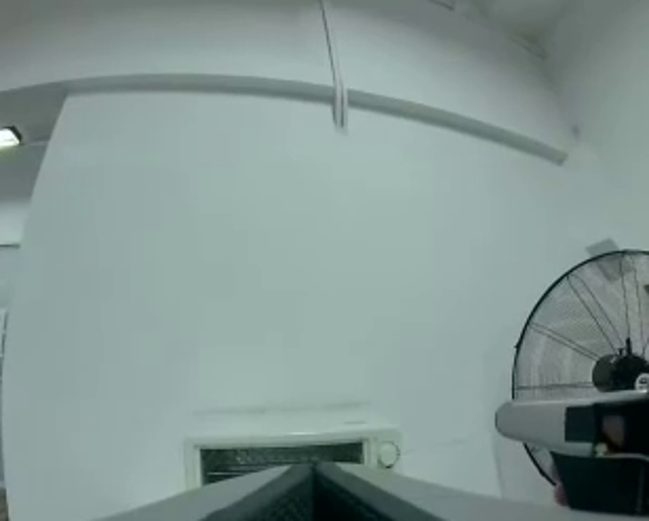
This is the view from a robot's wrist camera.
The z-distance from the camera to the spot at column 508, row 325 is 104.5cm.
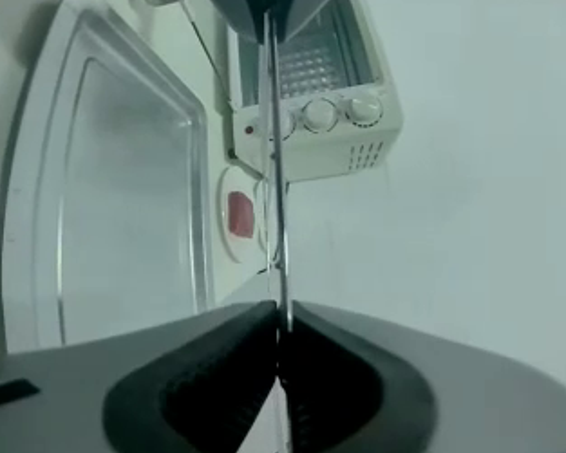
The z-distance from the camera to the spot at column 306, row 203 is 64.4cm.
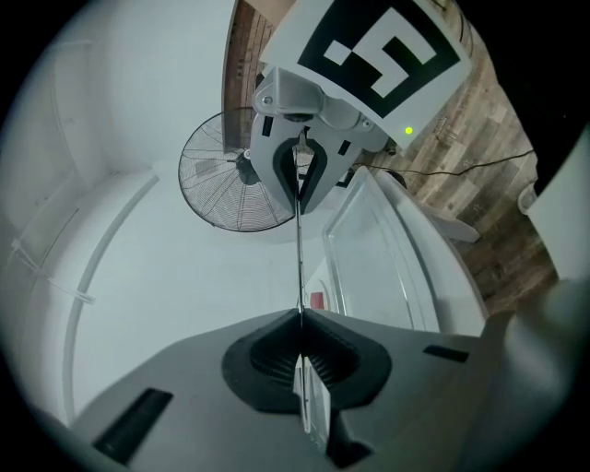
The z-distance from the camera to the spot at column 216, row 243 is 71.8cm.
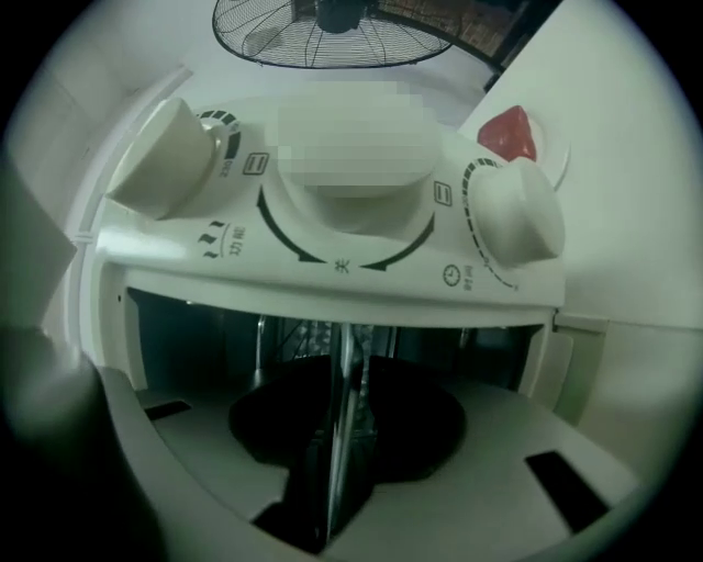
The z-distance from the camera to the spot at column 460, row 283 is 4.2cm.
